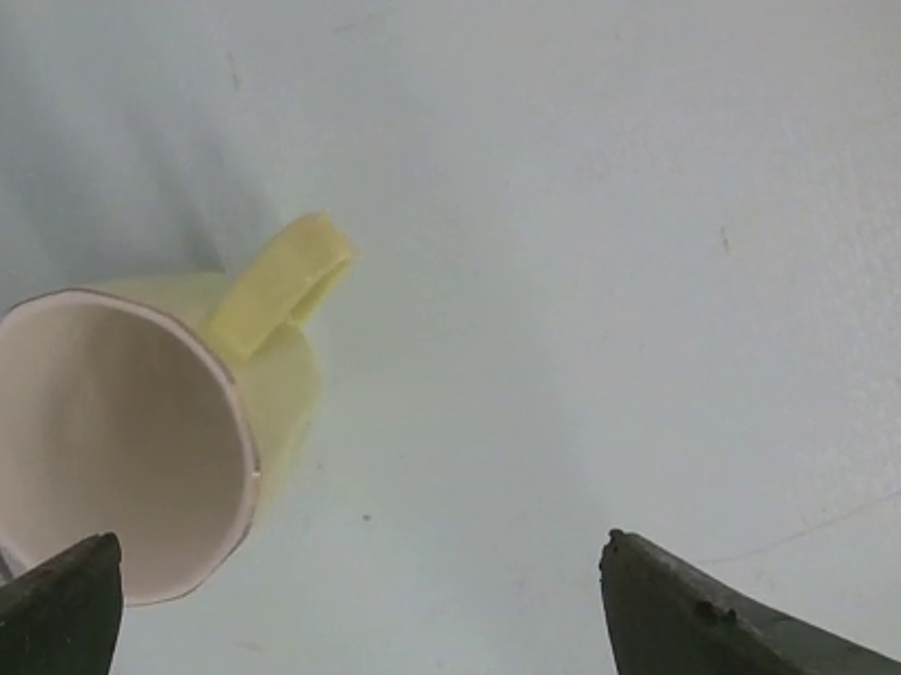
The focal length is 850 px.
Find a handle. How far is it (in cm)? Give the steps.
Pixel: (309, 257)
Edges: (224, 354), (333, 227)
Size in pixels = √((333 - 224)² + (354 - 227)²) = 167 px
Actual size ≈ 4.3 cm
Depth = focal length × actual size / size in pixels = 850 × 4.3 / 167 = 21.9 cm
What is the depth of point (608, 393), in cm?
30.3
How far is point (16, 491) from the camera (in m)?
0.227
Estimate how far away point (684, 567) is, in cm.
12.3
